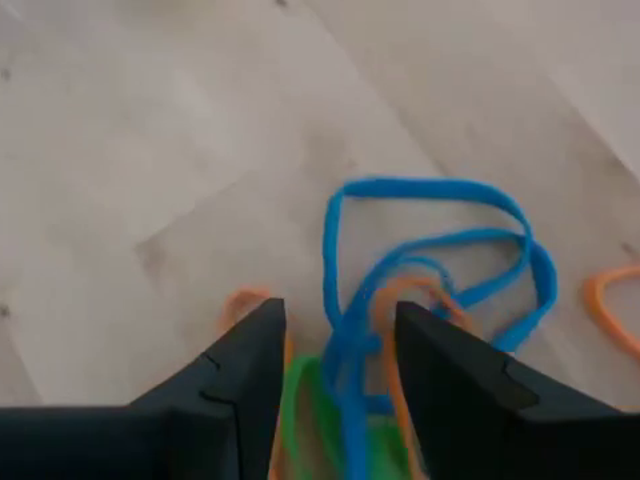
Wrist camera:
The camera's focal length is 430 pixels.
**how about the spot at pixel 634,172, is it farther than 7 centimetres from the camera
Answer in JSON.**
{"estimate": true}

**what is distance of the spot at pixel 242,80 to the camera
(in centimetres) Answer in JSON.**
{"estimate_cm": 14.4}

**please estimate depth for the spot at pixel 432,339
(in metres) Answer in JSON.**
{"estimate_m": 0.084}

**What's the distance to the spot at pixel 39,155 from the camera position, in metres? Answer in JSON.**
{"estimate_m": 0.142}

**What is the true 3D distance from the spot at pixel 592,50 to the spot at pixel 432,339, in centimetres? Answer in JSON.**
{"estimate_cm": 11.8}

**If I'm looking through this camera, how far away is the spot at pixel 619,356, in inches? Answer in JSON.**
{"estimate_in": 4.8}

